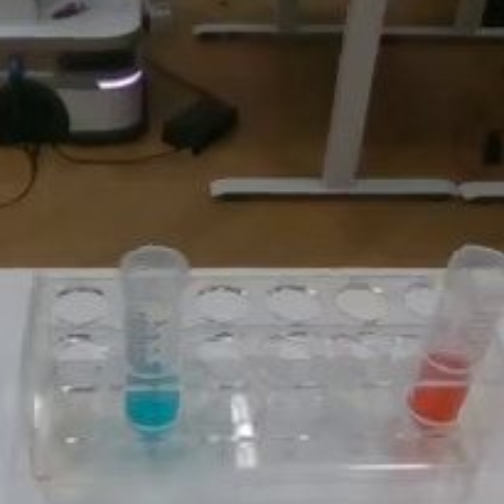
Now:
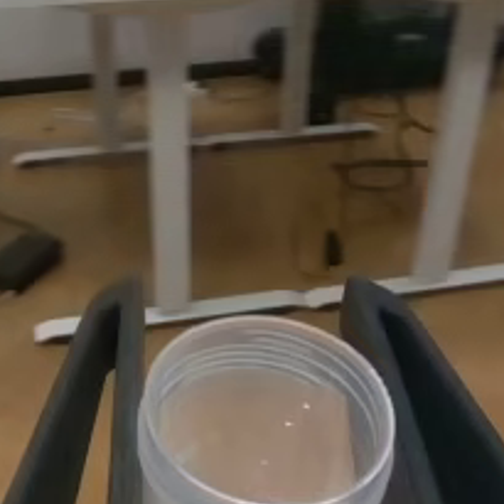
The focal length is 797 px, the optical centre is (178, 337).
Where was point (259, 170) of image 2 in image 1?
[428, 66]
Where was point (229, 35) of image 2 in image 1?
out of view
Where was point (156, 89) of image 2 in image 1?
out of view
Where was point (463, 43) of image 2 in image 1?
out of view
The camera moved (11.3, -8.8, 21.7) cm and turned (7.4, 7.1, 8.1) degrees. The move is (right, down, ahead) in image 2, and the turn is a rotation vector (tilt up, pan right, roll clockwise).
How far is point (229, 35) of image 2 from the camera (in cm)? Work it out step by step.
Match in image 1: out of view, so can't triangulate
Depth by eye ≈ 311.9 cm
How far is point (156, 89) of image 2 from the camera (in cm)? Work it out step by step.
Match in image 1: out of view, so can't triangulate
Depth by eye ≈ 144.6 cm
